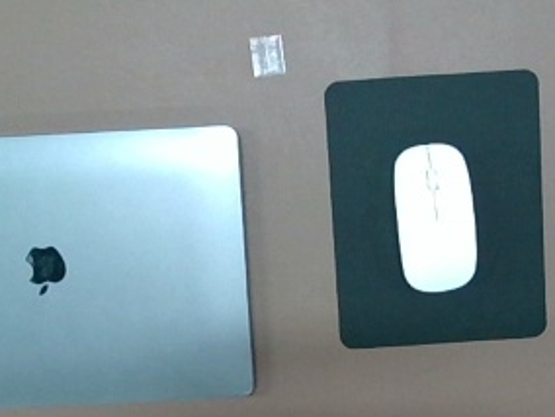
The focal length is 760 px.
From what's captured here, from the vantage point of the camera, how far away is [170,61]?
1.942ft

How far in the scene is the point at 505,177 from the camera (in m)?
0.577

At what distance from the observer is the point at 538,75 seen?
572 mm

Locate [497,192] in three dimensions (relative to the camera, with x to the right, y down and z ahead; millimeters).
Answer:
(170, -12, 578)

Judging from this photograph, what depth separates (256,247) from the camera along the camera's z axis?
23.40 inches

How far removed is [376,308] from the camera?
1.934 ft

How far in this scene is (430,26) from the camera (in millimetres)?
576

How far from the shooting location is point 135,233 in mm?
594

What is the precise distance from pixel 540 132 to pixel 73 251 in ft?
1.221

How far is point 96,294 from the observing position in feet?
1.965

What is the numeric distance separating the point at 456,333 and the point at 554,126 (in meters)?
0.177

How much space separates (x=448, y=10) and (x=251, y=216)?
0.217 meters

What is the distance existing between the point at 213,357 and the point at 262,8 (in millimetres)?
270

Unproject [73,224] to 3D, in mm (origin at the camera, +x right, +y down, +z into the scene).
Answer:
(-157, 13, 597)

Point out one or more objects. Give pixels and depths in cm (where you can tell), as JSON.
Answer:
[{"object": "small clear scrap", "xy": [264, 57]}, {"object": "mat", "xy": [372, 298], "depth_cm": 58.9}]
